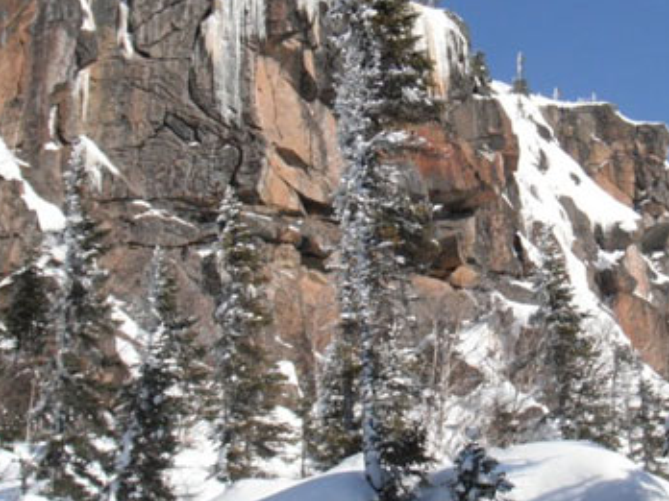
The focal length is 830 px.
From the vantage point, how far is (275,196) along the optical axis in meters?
52.6

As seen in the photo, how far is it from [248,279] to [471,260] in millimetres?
34613

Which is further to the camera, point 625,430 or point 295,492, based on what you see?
point 625,430

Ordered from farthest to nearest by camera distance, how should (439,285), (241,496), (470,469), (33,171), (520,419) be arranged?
(439,285)
(33,171)
(520,419)
(241,496)
(470,469)

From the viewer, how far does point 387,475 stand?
40.9 ft

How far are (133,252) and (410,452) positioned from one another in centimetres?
3869

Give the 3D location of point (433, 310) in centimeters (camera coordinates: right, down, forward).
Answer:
(607, 362, 5045)

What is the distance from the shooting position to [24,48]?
48.6 m

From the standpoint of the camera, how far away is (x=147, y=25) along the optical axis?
177 ft

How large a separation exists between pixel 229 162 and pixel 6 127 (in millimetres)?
13016

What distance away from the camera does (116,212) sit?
4956 cm

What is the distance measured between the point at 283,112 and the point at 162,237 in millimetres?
11750

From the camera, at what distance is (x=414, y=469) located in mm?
13077

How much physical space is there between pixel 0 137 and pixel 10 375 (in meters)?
18.2

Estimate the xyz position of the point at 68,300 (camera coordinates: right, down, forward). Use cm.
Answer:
(-856, 159, 2700)

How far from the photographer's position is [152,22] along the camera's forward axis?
5410cm

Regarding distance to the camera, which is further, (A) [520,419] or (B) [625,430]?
(B) [625,430]

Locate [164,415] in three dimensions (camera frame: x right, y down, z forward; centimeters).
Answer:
(-432, 420, 2141)

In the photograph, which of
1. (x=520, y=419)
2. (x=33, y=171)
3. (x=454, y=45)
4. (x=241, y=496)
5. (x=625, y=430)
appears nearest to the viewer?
(x=241, y=496)

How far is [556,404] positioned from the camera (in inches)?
1170

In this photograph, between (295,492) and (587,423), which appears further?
(587,423)

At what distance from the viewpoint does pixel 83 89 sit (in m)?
51.5

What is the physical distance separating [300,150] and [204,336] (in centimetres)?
1502
